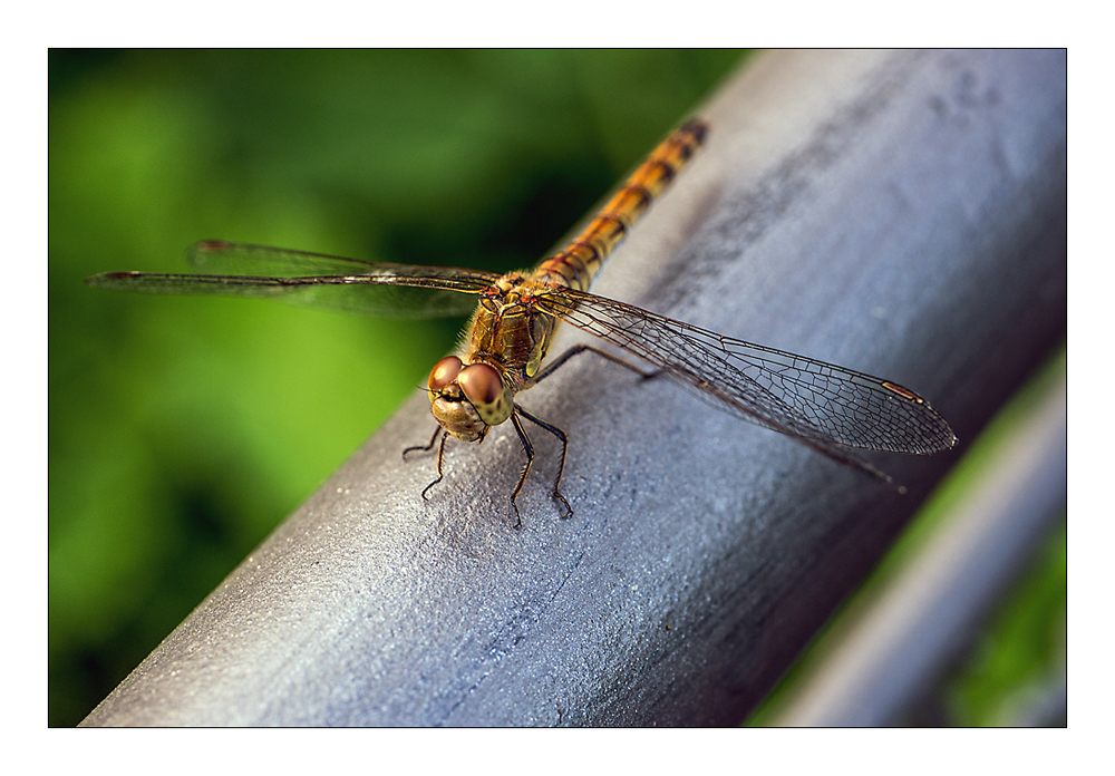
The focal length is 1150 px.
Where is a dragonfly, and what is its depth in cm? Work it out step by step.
Position in the image: (568, 299)
Edge pixels: (86, 279), (942, 419)
Span in pixels = sqrt((942 - 86)^2 + (419 - 279)^2) = 867 px
Real span: about 5.3 cm
Depth = focal length * real span / span in pixels = 1150 * 5.3 / 867 = 7.0 cm
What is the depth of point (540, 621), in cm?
4.8
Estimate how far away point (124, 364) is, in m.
0.100
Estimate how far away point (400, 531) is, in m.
0.049
